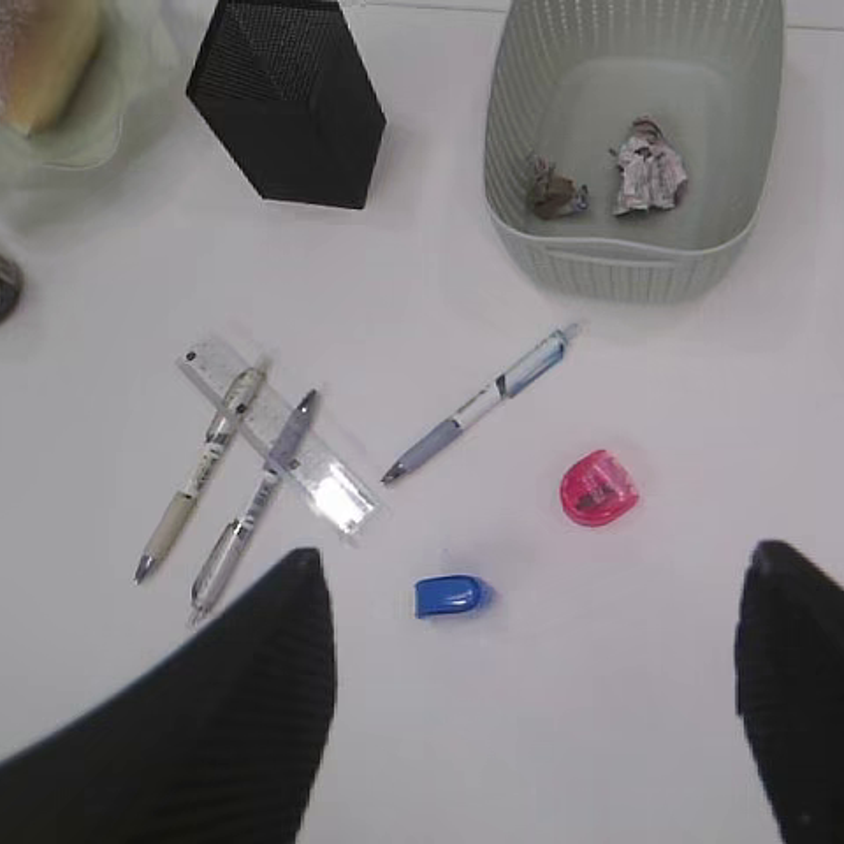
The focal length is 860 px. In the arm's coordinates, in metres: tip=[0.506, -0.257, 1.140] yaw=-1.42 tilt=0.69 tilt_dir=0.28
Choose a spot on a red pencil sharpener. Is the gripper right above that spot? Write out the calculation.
Red pencil sharpener: at (598, 491)
Where the gripper would land: (587, 599)
Offset right in the image ~ 0.008 m
Offset up in the image ~ 0.058 m
Image right, in the arm's axes = (cos(yaw), sin(yaw)) = (cos(-1.42), sin(-1.42)) = (0.150, -0.989)
Image up, in the arm's axes = (-sin(yaw), cos(yaw)) = (0.989, 0.150)
Move = offset right * image right + offset up * image up = 0.008 * (0.150, -0.989) + 0.058 * (0.989, 0.150) = (0.059, 0.001) m
New position = tip + move = (0.506, -0.257) + (0.059, 0.001) = (0.565, -0.256) m
Distance to move = sqrt(0.059**2 + 0.001**2) = 0.059 m
Lined up (within 0.02 m)? 0.059 >= 0.02, so no
